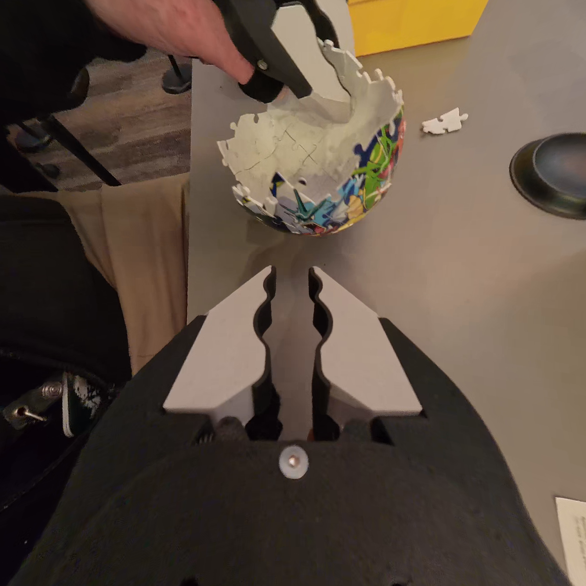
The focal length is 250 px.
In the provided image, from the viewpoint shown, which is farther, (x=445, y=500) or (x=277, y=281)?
(x=277, y=281)

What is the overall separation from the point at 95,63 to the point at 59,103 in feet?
7.78

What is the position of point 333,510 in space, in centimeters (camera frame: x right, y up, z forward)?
(0.7, -3.8, 4.3)

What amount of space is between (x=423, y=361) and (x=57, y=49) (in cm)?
28.6

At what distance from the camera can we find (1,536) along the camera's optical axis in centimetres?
13.4

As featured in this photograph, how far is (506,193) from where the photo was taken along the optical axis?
219 mm

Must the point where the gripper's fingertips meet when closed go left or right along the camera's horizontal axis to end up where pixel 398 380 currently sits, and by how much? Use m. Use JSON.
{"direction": "right", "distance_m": 0.030}

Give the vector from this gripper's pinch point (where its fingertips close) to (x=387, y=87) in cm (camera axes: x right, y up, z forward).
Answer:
(6.0, 11.6, 0.4)

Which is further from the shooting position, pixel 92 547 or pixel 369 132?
pixel 369 132

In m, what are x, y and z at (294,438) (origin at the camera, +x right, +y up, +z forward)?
(0.001, -0.103, 0.174)

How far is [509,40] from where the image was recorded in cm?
28.4

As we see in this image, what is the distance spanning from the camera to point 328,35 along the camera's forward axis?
0.17 metres

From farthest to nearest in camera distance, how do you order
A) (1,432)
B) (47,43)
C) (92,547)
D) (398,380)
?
(47,43), (1,432), (398,380), (92,547)

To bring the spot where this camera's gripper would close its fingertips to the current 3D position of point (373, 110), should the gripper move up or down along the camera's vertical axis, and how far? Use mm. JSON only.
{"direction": "up", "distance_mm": 114}

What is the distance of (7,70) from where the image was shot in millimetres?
166

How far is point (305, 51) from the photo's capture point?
0.15 m

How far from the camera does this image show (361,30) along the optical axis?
282mm

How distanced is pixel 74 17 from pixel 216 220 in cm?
14.8

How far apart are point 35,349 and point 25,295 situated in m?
0.04

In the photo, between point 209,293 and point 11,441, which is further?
point 209,293

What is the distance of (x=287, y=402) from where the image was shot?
18.2 centimetres

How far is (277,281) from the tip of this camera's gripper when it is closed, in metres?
0.07

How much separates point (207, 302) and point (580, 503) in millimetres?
279

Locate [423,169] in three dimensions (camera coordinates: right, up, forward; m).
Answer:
(0.127, 0.119, 0.238)

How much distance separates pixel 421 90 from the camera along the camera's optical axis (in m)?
0.28

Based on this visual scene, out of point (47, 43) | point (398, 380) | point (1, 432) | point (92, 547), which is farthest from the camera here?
point (47, 43)

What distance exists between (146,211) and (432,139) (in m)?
0.31
